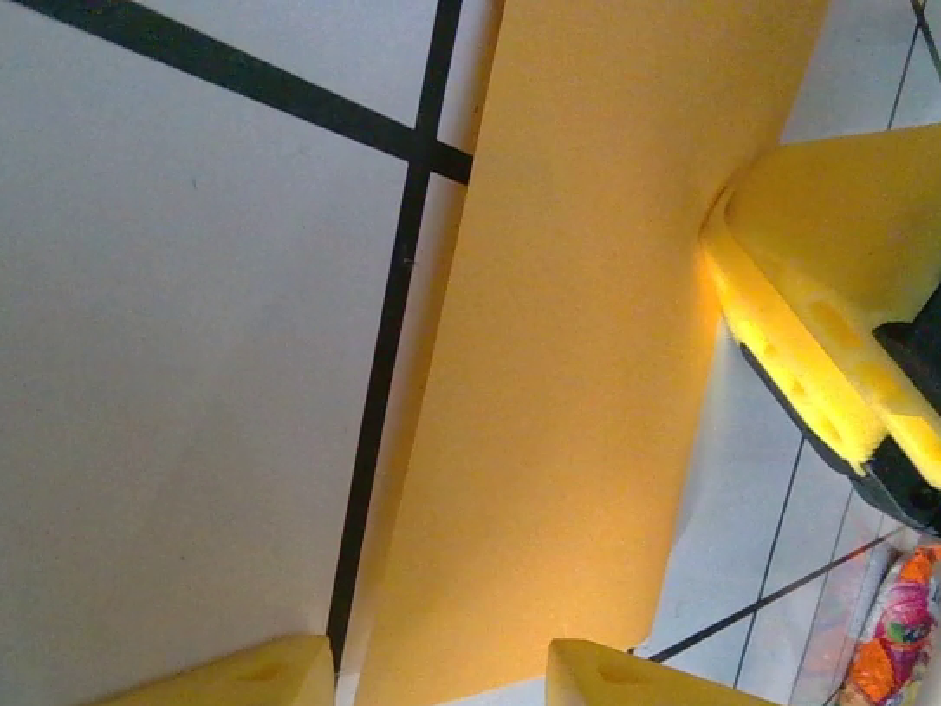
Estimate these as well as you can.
Find the paper and give the pixel. Write null for anything that's not in the picture. <569, 347>
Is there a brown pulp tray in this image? no
